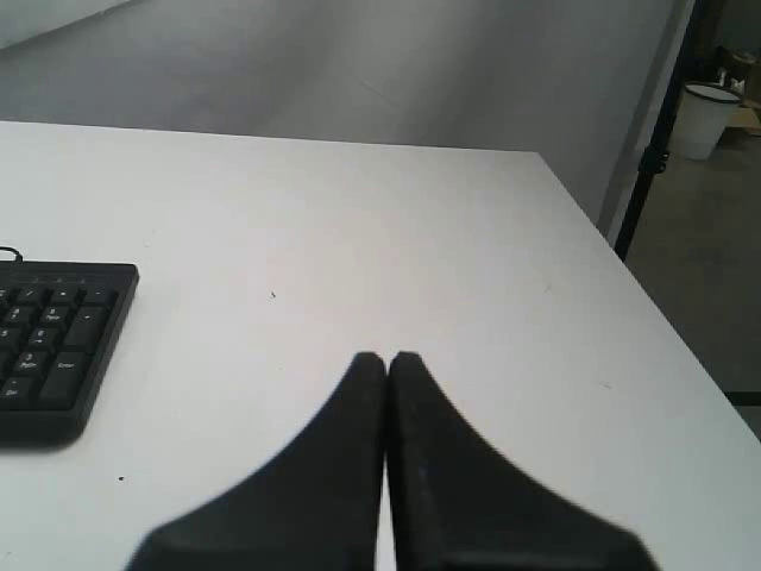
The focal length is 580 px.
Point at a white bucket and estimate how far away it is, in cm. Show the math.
Position in the image: (712, 112)
Opposite edges: (694, 159), (714, 85)
Span in the image = sqrt((714 - 694)**2 + (159 - 85)**2) = 77 px
Actual span ~ 32.2 cm
Depth = focal length * actual span / span in the image = 580 * 32.2 / 77 = 242.5 cm
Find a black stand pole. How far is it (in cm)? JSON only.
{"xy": [655, 130], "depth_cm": 78.9}
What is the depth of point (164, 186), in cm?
52.3
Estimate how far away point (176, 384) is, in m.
0.332
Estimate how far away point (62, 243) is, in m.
0.434
